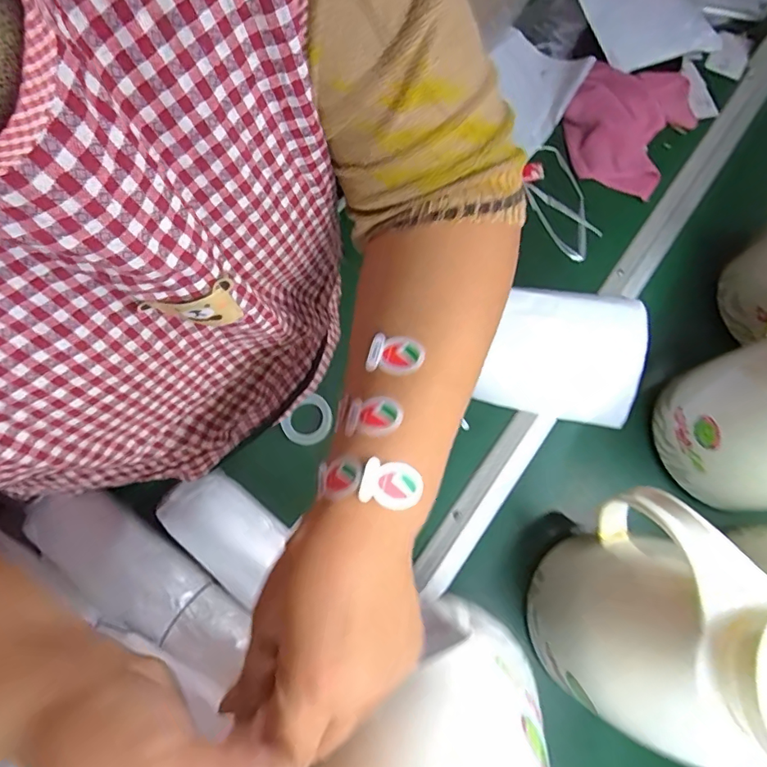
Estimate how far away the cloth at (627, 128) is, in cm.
64.2
